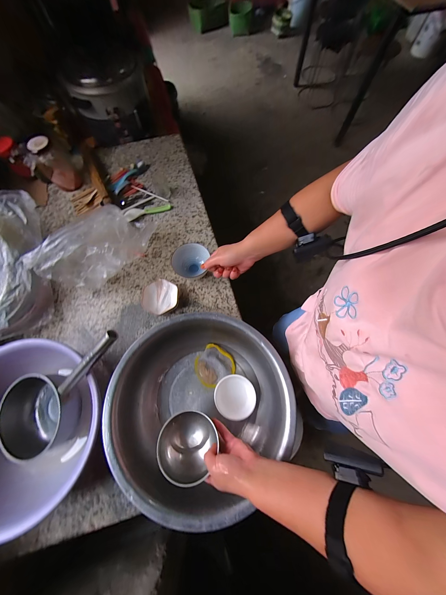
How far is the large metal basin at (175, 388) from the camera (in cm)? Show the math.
Edges: (201, 313), (201, 533)
Real size: about 49.8 cm
Size in the image = 533 - 313 = 220 px
Focal length: about 210 px
Distance from the camera = focal length * real size / size in the image = 210 * 49.8 / 220 = 47.5 cm
